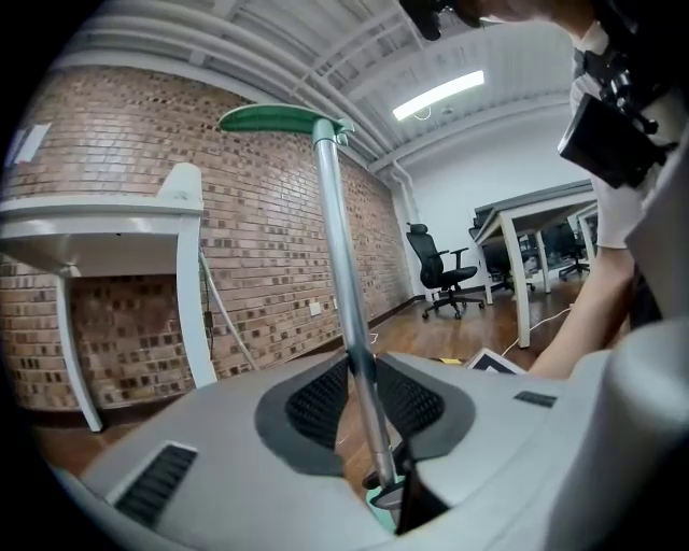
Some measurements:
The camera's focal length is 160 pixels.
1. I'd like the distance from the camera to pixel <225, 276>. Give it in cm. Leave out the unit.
75.8
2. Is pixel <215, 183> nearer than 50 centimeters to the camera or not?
Nope.
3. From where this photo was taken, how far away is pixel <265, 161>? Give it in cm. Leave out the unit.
103.3
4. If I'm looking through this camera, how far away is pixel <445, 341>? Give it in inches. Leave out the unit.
36.6
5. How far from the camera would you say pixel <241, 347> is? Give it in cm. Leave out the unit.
45.2
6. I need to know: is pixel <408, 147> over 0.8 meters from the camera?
Yep.
